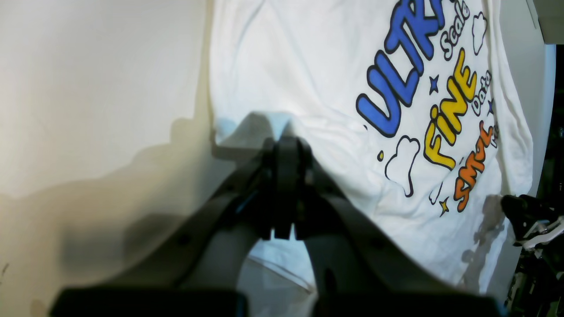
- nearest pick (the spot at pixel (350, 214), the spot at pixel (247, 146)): The spot at pixel (350, 214).
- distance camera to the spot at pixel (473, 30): 26.6cm.
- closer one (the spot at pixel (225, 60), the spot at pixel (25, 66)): The spot at pixel (25, 66).
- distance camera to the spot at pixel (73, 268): 10.8cm.
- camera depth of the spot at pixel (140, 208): 12.0cm.
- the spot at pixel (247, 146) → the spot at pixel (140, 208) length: 6.3cm.
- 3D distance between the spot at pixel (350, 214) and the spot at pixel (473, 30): 31.7cm.
